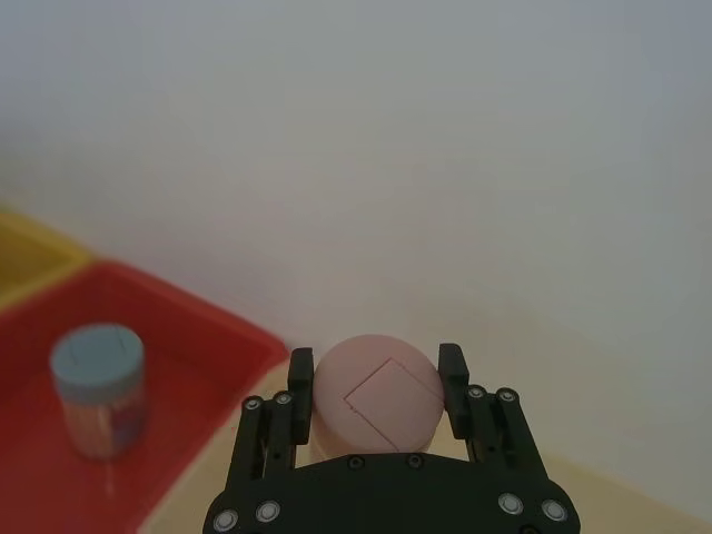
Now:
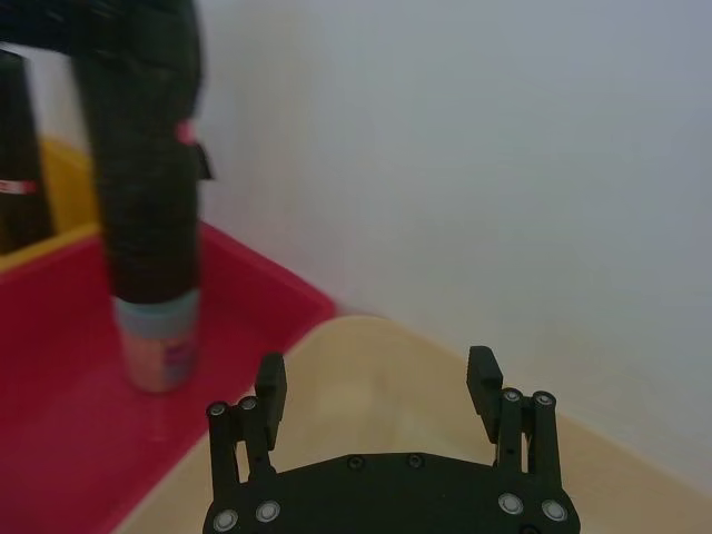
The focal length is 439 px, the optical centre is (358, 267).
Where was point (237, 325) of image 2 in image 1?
[188, 375]
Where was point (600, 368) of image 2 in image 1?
[539, 384]
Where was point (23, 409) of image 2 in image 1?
out of view
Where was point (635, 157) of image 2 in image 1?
[548, 192]
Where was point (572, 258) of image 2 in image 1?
[503, 286]
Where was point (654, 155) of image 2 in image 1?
[563, 190]
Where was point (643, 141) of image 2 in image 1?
[552, 179]
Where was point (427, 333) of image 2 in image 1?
hidden
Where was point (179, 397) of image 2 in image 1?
[131, 460]
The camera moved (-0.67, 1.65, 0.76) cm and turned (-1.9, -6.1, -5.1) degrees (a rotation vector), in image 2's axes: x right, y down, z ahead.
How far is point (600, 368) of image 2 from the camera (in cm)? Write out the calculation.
In image 1: (539, 384)
Lens distortion: small
Corrected for the turn = (539, 384) rotated by (1.9, 6.1, 5.1) degrees = (583, 392)
Shift in y = 392 - 368 = 24 px
Pixels from centre = 392 - 267 = 125 px
Depth = (focal length * move down - pixels from centre * move ahead) / shift = (439 * 1.65 - 125 * 0.76) / 24 = (724.35 - 95) / 24 = 629.35 / 24 = 26.2 cm
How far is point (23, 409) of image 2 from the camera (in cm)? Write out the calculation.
In image 1: out of view, so can't triangulate
Depth: about 27.1 cm
